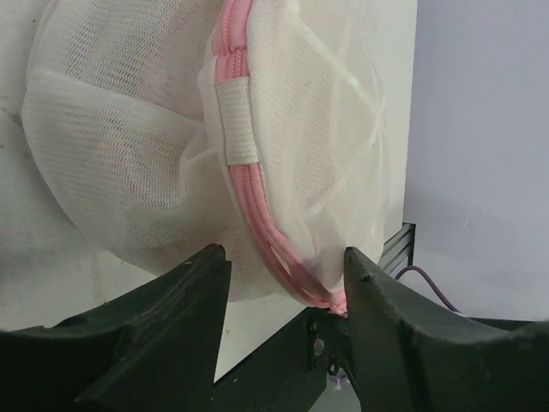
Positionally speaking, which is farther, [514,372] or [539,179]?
[539,179]

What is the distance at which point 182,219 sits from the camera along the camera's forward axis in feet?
0.455

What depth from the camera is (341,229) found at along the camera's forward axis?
0.149 metres

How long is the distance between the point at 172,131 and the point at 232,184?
0.037m

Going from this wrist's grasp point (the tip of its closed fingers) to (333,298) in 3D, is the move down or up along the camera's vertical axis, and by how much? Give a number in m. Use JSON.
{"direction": "down", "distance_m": 0.019}

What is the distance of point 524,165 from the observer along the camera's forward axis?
584 millimetres

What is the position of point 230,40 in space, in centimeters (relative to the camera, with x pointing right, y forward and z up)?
(-1.2, 10.4, 4.6)

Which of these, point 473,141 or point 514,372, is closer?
point 514,372

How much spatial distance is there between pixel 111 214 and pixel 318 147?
82mm

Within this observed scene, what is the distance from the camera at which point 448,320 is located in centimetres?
7.3

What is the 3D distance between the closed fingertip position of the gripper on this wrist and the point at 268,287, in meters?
0.016

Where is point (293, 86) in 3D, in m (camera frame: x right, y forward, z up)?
(0.006, 0.119, 0.038)

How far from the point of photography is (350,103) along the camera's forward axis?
14.5 cm

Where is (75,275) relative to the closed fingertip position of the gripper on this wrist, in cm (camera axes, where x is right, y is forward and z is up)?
(-10.8, 5.0, -1.8)

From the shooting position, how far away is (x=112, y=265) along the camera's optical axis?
0.709 feet

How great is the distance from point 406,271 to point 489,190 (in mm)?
226

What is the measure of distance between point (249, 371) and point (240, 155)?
28.4 cm

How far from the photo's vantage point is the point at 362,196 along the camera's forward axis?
15.9 cm

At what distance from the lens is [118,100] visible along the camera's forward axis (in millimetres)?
133

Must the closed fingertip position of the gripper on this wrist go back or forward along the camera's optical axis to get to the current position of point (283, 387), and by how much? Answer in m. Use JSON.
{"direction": "forward", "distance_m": 0.242}

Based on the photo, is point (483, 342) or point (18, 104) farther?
point (18, 104)

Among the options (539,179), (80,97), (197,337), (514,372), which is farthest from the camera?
(539,179)

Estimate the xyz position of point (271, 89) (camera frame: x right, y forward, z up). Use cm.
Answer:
(-0.1, 11.1, 3.5)

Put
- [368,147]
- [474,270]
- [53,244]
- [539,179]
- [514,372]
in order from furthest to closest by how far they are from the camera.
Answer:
[474,270]
[539,179]
[53,244]
[368,147]
[514,372]

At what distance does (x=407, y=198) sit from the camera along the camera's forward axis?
0.710 metres

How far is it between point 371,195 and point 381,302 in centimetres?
8.6

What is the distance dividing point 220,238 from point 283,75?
6.4cm
